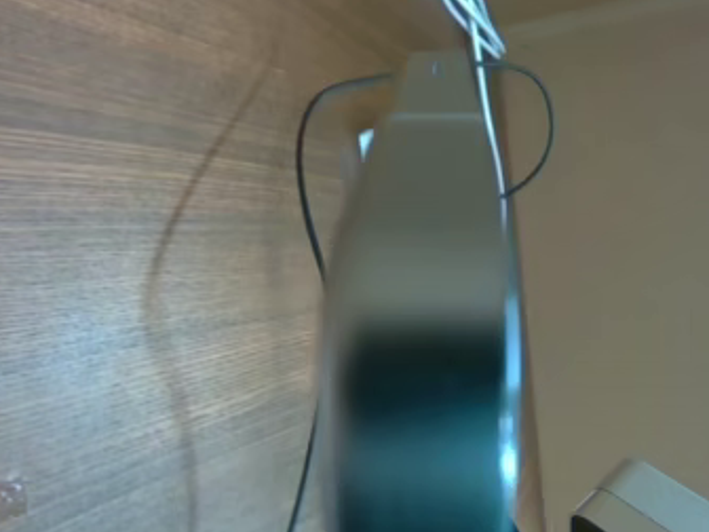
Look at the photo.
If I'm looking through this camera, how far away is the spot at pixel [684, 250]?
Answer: around 805 millimeters
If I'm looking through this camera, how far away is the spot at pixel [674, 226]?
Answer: around 809 millimeters
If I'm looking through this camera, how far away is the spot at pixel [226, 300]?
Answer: around 411 millimeters
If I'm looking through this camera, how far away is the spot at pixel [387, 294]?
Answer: around 49 millimeters
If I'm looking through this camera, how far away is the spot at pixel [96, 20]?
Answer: around 352 millimeters
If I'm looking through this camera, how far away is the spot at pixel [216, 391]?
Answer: around 396 millimeters
